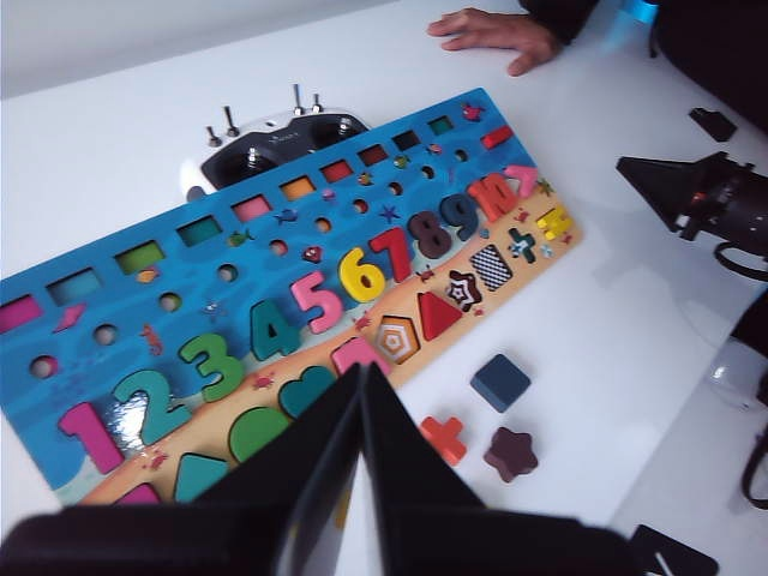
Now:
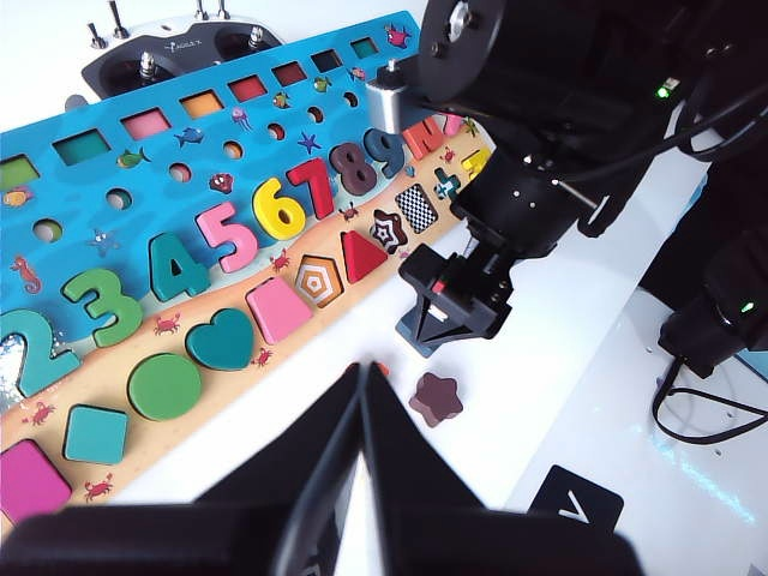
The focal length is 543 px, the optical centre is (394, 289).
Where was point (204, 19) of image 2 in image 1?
[301, 114]
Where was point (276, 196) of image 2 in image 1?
[359, 263]
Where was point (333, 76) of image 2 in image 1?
[411, 153]
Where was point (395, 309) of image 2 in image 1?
[470, 365]
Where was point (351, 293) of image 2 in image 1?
[427, 350]
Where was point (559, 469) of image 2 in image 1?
[645, 529]
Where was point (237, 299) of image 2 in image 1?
[323, 357]
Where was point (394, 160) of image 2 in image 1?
[468, 223]
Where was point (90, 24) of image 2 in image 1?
[208, 127]
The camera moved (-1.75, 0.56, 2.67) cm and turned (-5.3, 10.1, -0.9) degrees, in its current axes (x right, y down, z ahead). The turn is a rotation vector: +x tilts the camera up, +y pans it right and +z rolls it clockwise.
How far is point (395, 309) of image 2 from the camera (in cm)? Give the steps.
In image 1: (470, 365)
Lens distortion: small
Corrected for the turn = (470, 365) rotated by (5.3, -10.1, 0.9) degrees = (373, 314)
Shift in x = 373 - 395 = -22 px
Pixels from centre = 373 - 394 = -21 px
Depth = (focal length * move right - pixels from centre * move ahead) / shift = (543 * (-1.75) - (-21) * 2.67) / (-22) = (-950.25 - (-56.07)) / (-22) = -894.18 / (-22) = 40.6 cm
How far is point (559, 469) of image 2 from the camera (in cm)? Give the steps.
In image 1: (645, 529)
Lens distortion: small
Corrected for the turn = (645, 529) rotated by (5.3, -10.1, 0.9) degrees = (527, 462)
Shift in x = 527 - 559 = -32 px
Pixels from centre = 527 - 394 = 133 px
Depth = (focal length * move right - pixels from centre * move ahead) / shift = (543 * (-1.75) - 133 * 2.67) / (-32) = (-950.25 - 355.11) / (-32) = -1305.36 / (-32) = 40.8 cm
